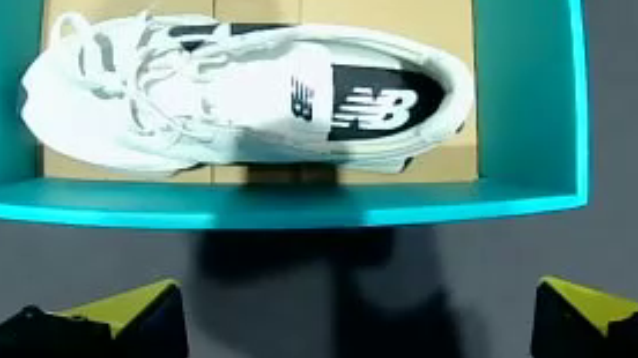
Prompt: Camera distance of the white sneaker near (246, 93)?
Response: 26.8 centimeters

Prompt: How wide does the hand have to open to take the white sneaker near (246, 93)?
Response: 7.7 centimeters

